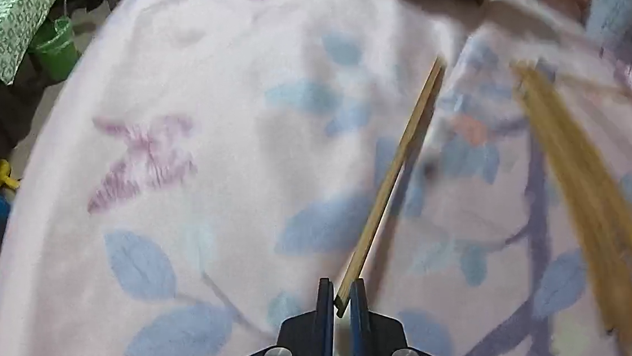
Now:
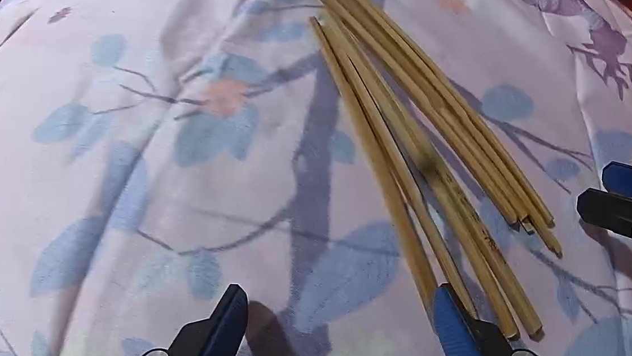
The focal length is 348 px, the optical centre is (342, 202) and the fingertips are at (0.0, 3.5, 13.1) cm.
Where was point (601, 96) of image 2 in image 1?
out of view
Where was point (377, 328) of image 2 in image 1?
[576, 321]
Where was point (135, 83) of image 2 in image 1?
[384, 86]
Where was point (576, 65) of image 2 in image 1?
out of view
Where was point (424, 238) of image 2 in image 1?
[601, 269]
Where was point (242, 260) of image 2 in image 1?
[501, 261]
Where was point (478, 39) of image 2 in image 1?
[614, 132]
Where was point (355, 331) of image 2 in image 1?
[565, 322]
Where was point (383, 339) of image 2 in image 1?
[579, 331]
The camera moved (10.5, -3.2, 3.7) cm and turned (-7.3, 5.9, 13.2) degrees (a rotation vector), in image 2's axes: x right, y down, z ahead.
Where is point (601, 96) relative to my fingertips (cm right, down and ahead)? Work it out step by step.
Match in image 1: out of view, so can't triangulate
Depth by eye ≈ 21.2 cm
Right of the camera ≈ 20.8 cm
Down from the camera ≈ -8.5 cm
From the fingertips = (right, down, depth) − fingertips = (20.8, -8.5, 21.2) − (0.0, 3.5, 13.1) = (20.8, -12.0, 8.1) cm
Between the fingers? no
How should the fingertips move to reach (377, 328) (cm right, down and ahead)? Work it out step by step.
Match in image 1: (576, 321)
Lens distortion: too large to triangulate
Depth by eye ≈ 12.7 cm
Right of the camera ≈ 1.3 cm
Down from the camera ≈ 4.8 cm
From the fingertips = (right, down, depth) − fingertips = (1.3, 4.8, 12.7) − (0.0, 3.5, 13.1) = (1.3, 1.3, -0.4) cm
Between the fingers? maybe
